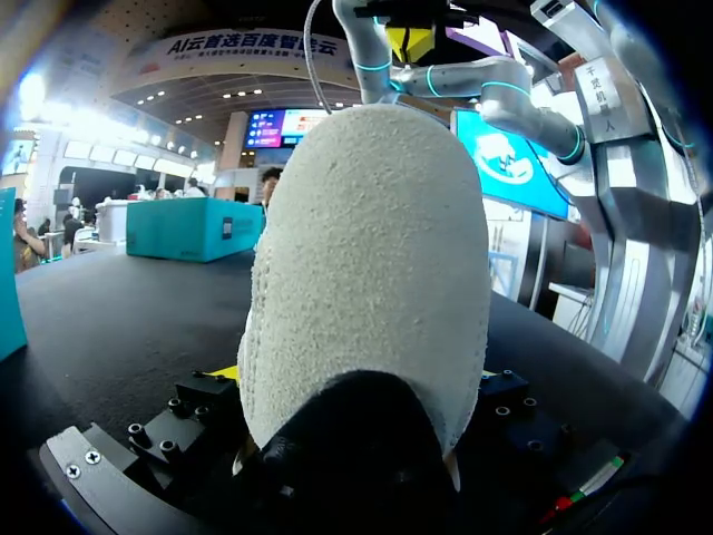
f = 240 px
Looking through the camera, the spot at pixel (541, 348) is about 20.2 cm away.
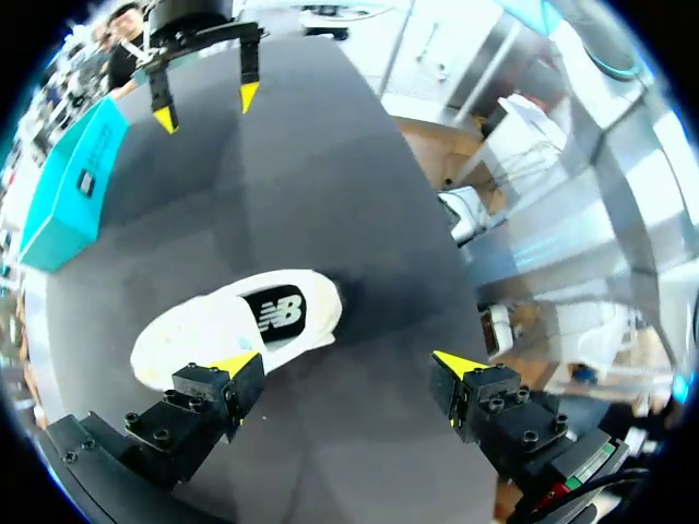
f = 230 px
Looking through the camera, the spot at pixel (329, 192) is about 33.1 cm away.
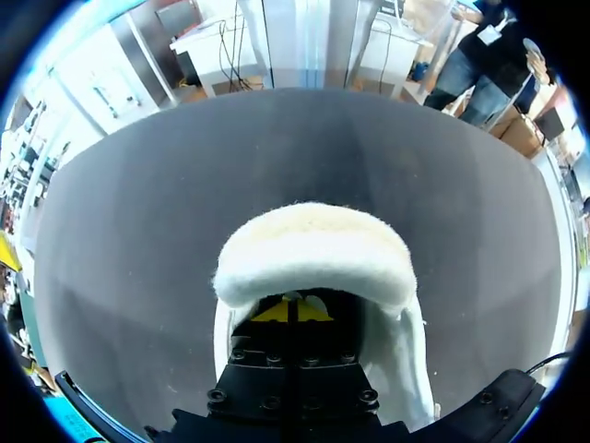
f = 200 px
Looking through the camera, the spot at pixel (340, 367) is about 6.0 cm away.
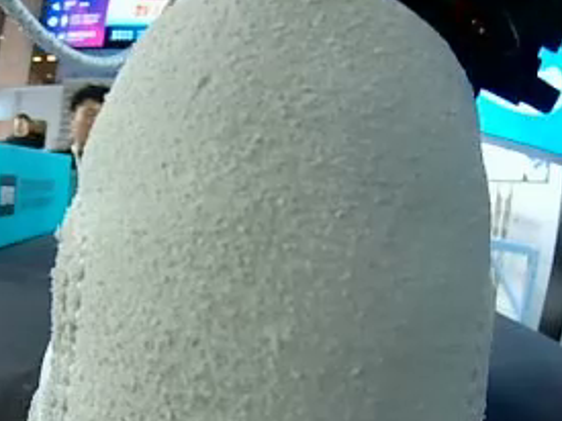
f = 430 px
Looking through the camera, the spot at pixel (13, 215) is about 51.5 cm away.
